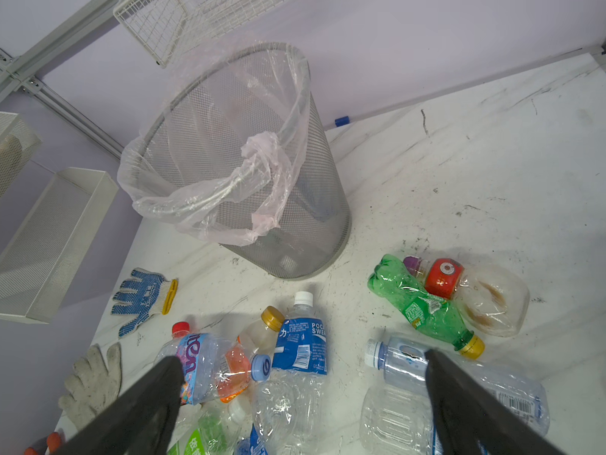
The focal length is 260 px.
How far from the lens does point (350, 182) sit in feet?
1.76

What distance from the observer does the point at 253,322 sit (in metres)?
0.48

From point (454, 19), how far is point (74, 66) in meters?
0.82

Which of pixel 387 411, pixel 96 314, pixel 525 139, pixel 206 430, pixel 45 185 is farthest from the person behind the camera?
pixel 96 314

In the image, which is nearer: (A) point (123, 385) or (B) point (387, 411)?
(B) point (387, 411)

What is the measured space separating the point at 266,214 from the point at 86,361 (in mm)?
661

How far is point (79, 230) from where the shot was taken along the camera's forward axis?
55.7 cm

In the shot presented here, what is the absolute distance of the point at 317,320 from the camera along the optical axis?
0.40m

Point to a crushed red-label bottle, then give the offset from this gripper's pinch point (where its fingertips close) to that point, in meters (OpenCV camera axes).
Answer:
[472, 291], offset (0.212, 0.026, 0.226)

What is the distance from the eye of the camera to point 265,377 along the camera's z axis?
0.36m

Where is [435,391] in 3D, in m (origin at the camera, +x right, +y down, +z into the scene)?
(0.045, 0.052, 0.089)

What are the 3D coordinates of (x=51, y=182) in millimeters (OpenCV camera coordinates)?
(-616, -103, 615)

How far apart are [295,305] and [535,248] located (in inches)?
13.95

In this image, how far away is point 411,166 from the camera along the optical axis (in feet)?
1.62

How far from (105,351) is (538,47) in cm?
110.2

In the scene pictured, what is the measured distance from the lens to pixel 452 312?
0.32 metres

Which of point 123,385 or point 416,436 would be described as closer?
point 416,436

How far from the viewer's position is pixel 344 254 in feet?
1.54
